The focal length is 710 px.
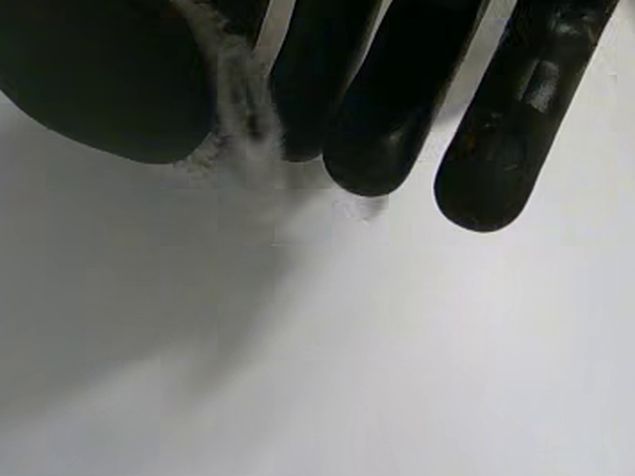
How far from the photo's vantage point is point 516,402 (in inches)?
11.96

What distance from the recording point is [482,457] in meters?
0.277

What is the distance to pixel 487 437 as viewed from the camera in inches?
11.13

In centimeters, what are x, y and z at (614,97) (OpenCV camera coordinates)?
(22.4, -10.7, 54.3)

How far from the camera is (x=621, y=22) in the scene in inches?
23.35

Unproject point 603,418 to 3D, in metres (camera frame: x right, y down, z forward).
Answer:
(0.136, 0.085, 0.346)

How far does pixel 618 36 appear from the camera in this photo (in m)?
0.579

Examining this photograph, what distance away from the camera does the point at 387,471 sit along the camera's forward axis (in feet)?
0.796

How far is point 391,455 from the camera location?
24.7cm

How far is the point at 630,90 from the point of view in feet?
1.859

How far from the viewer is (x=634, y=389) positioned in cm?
37.7
